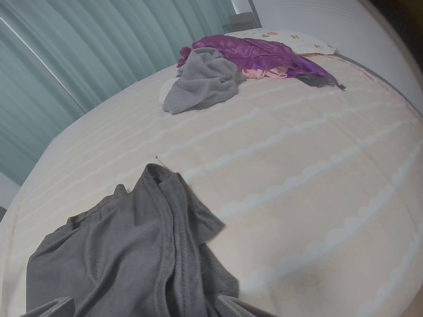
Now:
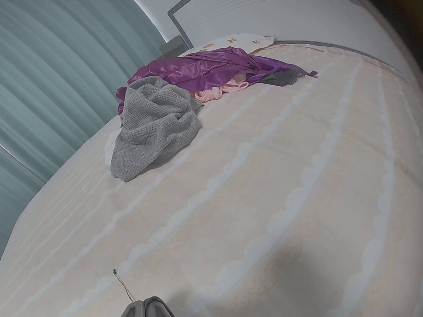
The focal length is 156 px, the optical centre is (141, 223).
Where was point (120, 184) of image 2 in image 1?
[168, 115]
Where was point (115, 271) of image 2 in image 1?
[156, 157]
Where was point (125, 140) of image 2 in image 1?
[180, 86]
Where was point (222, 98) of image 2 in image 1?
[261, 79]
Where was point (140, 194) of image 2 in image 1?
[182, 122]
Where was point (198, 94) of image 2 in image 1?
[245, 70]
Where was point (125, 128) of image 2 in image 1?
[182, 78]
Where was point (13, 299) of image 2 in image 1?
[52, 190]
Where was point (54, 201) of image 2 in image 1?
[101, 125]
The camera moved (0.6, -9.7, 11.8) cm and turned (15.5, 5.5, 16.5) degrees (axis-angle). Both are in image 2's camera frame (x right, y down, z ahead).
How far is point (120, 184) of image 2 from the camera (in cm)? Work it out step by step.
Match in image 1: (168, 115)
Lens distortion: too large to triangulate
Depth ≈ 27.8 cm
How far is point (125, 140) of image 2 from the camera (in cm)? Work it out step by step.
Match in image 1: (180, 86)
Lens distortion: too large to triangulate
Depth ≈ 25.5 cm
